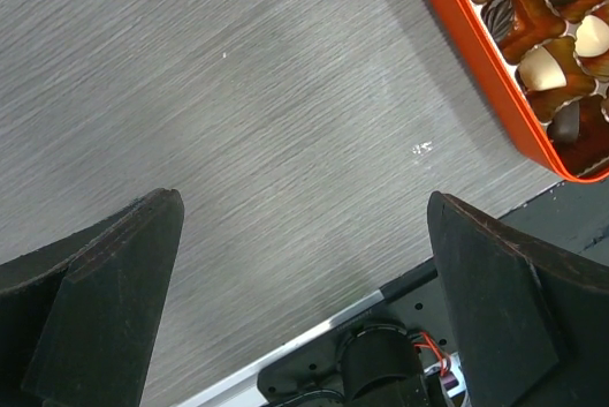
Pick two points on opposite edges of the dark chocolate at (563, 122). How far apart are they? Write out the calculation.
Physical size ≈ 2.5 cm
Opposite edges: (563, 107), (563, 143)
Size in pixels = 143 - 107 = 36 px
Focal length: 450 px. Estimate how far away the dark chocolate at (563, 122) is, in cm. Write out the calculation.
Distance = focal length · physical size / size in pixels = 450 · 2.5 / 36 = 31.2 cm
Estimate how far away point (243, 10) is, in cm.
30.7
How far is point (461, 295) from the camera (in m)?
0.12
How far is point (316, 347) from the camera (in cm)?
37.1
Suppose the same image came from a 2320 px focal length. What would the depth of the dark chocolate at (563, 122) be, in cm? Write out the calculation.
Distance = focal length · physical size / size in pixels = 2320 · 2.5 / 36 = 161.1 cm
